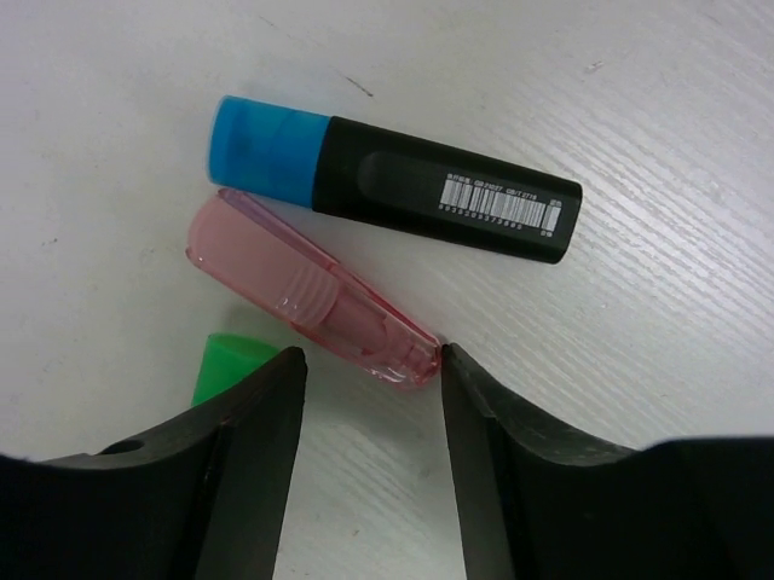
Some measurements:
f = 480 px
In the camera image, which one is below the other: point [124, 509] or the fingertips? point [124, 509]
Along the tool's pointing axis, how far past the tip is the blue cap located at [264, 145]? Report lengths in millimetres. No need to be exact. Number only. 36
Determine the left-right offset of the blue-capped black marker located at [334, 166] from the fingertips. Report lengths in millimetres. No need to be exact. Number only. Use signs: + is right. -10
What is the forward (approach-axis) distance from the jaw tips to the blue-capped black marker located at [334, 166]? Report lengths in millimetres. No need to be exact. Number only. 30
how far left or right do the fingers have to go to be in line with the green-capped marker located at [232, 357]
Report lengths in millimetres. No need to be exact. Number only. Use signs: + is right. -40
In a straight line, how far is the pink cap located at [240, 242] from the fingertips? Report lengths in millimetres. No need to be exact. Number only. 53
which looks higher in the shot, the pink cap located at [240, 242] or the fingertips the pink cap located at [240, 242]
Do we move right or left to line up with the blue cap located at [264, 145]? left
